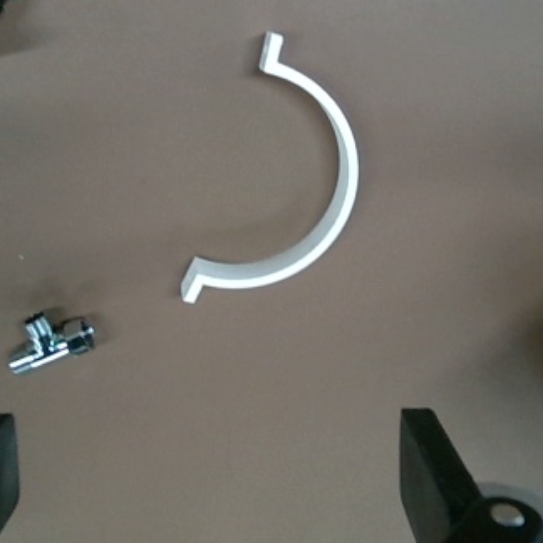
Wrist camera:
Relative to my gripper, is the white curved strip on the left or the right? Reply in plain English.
Going by the photo, left.
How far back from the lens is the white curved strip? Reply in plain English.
45.5 cm from the camera.
